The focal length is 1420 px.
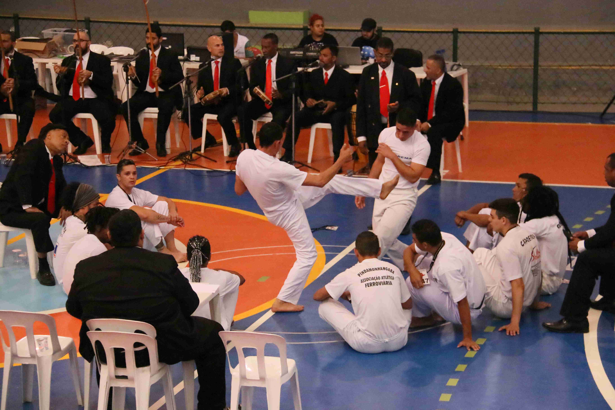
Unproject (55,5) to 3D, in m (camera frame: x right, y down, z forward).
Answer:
(-6.15, -4.86, 34.70)

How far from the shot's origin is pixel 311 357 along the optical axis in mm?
10030

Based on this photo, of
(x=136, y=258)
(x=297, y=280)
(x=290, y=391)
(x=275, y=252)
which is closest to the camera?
(x=136, y=258)

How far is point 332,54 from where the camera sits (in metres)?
20.2

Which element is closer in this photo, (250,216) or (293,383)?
(293,383)

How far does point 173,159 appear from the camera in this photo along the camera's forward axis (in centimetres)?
2127

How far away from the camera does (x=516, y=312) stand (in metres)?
10.5

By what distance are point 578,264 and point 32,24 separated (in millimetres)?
25857

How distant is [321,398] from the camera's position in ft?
29.3

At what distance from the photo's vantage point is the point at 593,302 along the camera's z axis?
11.8 metres

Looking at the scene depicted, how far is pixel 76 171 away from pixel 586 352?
11565 mm

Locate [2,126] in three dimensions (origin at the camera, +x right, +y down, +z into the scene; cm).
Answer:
(-572, -147, 2664)

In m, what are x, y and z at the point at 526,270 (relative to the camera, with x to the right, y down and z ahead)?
(1.66, 0.50, 10.79)

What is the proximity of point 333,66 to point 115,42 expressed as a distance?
14.0 meters

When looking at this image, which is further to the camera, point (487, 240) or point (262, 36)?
point (262, 36)

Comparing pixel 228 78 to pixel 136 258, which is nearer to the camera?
pixel 136 258

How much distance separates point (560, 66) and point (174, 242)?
16.4 m

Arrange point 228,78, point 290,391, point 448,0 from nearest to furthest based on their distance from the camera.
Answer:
point 290,391, point 228,78, point 448,0

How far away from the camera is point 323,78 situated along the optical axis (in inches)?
805

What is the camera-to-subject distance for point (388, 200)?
513 inches

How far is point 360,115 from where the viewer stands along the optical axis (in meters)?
18.0

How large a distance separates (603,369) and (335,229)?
6216 mm

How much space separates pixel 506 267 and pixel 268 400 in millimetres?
3425
